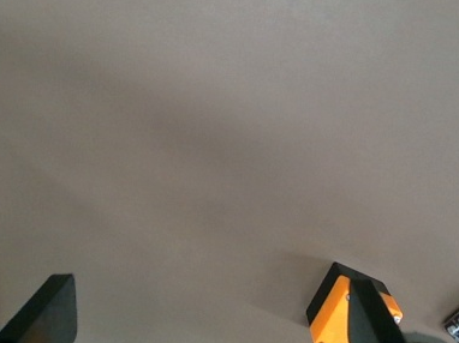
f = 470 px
The remaining forward travel before the fingers are even with the cube at (333,320) is 316 mm.
Lining the jaws up with the cube at (333,320) requires a translation of 108 mm right and 196 mm down.
